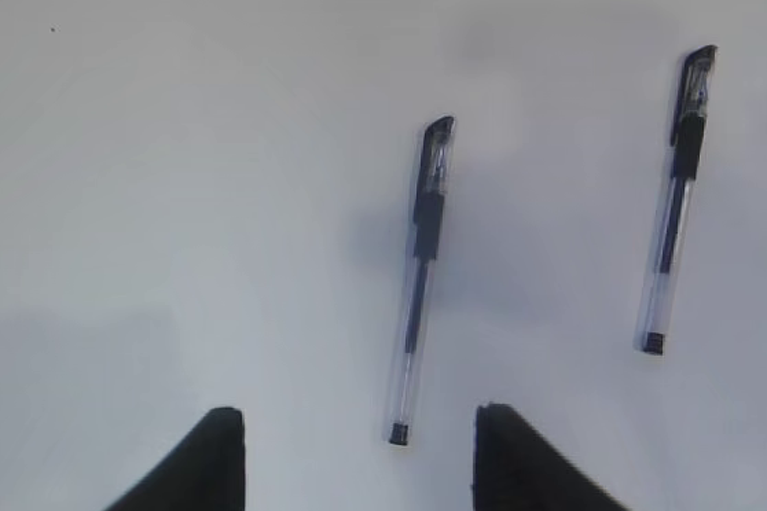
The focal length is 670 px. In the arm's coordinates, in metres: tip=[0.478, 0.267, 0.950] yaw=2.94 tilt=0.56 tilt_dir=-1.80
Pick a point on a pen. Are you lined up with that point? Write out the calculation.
Pen: at (690, 118)
Going straight down, the gripper lands at: (346, 427)
Offset right in the picture ≈ 0.158 m
Offset up in the picture ≈ 0.144 m
Picture right, in the arm's axes = (cos(yaw), sin(yaw)) = (cos(2.94), sin(2.94)) = (-0.980, 0.200)
Picture up, in the arm's axes = (-sin(yaw), cos(yaw)) = (-0.200, -0.980)
Move = offset right × picture right + offset up × picture up = 0.158 × (-0.980, 0.200) + 0.144 × (-0.200, -0.980) = (-0.184, -0.110) m
Goal = tip + move = (0.478, 0.267) + (-0.184, -0.110) = (0.294, 0.157) m
Length of the move = √((-0.184)² + (-0.110)²) = 0.214 m
Lined up (within 0.02 m)? 0.214 ≥ 0.02, so no
